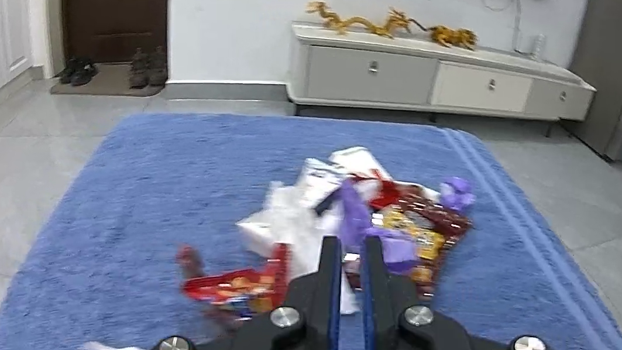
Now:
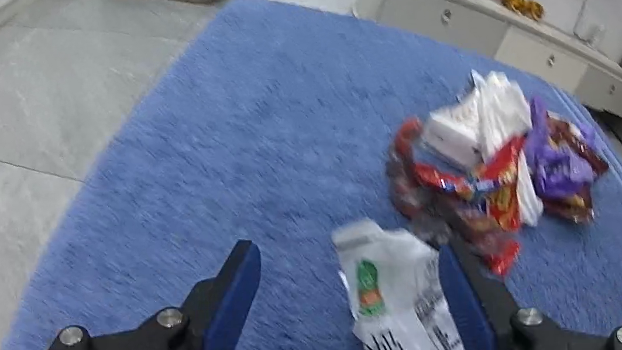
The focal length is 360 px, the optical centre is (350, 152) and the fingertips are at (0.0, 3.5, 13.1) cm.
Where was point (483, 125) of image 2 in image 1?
[270, 228]
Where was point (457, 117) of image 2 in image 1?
[263, 220]
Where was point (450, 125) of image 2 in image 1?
[256, 230]
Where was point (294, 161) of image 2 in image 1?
[131, 279]
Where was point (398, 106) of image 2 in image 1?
[237, 209]
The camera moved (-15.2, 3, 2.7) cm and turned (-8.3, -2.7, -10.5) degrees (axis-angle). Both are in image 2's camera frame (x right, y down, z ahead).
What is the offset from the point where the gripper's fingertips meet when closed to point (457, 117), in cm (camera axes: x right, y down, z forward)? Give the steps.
In image 1: (263, 220)
Lens distortion: small
Corrected for the turn = (263, 220) rotated by (8.3, 2.7, 10.5) degrees = (276, 152)
Shift in x = 276 - 457 = -181 px
Pixels from centre = 276 - 350 = -74 px
Depth = (focal length * move right - pixels from centre * move ahead) / shift = (360 * (-15.2) - (-74) * 2.7) / (-181) = (-5472 - (-199.8)) / (-181) = -5272.2 / (-181) = 29.1 cm
Right of the camera ≈ 9.0 cm
Down from the camera ≈ -2.9 cm
Offset = (right, down, depth) - fingertips = (9.0, -2.9, 29.1) - (0.0, 3.5, 13.1) = (9.0, -6.4, 16.0) cm
If I closed now, would that point be between the fingertips? no
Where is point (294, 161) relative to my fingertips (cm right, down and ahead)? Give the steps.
In image 1: (131, 279)
Lens distortion: too large to triangulate
Depth ≈ 24.5 cm
Right of the camera = (x - centre x) * depth / focal length = (294 - 350) * 24.5 / 360 = -3.8 cm
Down from the camera = (y - centre y) * depth / focal length = (161 - 152) * 24.5 / 360 = 0.6 cm
Offset = (right, down, depth) - fingertips = (-3.8, 0.6, 24.5) - (0.0, 3.5, 13.1) = (-3.8, -2.9, 11.4) cm
If I closed now, would that point be between the fingertips? no
